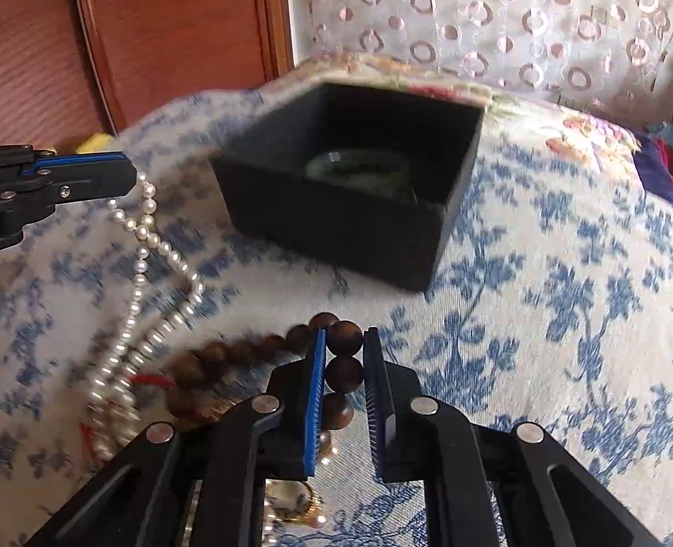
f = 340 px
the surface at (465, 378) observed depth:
14.2 centimeters.
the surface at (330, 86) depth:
23.7 centimeters.
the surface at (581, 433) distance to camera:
11.5 centimeters.
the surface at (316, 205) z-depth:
15.9 centimeters.
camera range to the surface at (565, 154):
78.8 centimeters.
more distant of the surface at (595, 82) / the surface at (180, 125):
The surface at (595, 82).
